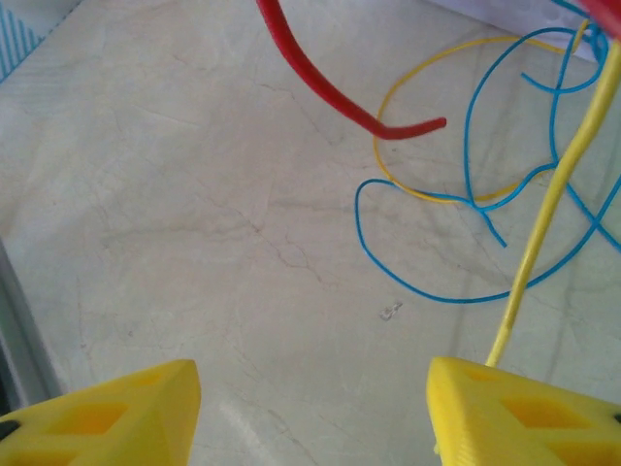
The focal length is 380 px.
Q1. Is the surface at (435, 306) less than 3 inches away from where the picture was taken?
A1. no

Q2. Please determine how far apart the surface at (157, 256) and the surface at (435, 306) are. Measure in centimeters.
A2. About 16.9 centimeters apart.

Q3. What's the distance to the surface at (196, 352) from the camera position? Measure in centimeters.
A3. 20.3 centimeters, roughly.

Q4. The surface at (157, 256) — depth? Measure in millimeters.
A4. Maybe 242 millimeters.

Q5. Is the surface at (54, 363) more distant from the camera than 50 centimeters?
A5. no

